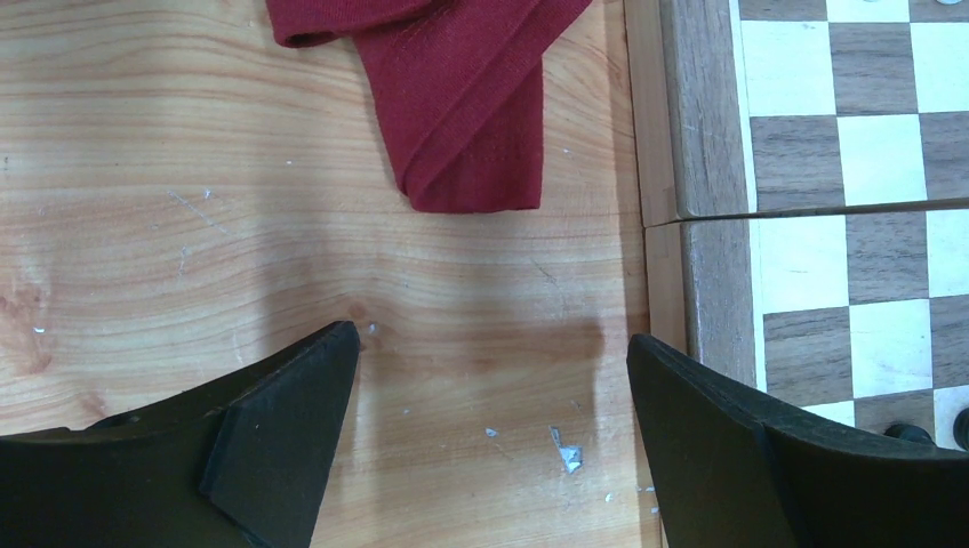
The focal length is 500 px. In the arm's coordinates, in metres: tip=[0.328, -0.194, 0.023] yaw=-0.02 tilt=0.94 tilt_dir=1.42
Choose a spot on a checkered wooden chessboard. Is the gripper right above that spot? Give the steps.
Checkered wooden chessboard: pixel (853, 65)
Spot straight below the gripper: (485, 337)
Offset right in the image ≈ 0.109 m
Offset up in the image ≈ 0.088 m
Image right, in the arm's axes = (cos(yaw), sin(yaw)) = (cos(-0.02), sin(-0.02)) = (1.000, -0.020)
Image up, in the arm's axes = (-sin(yaw), cos(yaw)) = (0.020, 1.000)
Move = offset right * image right + offset up * image up = 0.109 * (1.000, -0.020) + 0.088 * (0.020, 1.000) = (0.111, 0.086) m
New position = tip + move = (0.328, -0.194) + (0.111, 0.086) = (0.439, -0.108) m
Length of the move = sqrt(0.111^2 + 0.086^2) = 0.140 m
Lined up (within 0.02 m)? 0.140 >= 0.02, so no
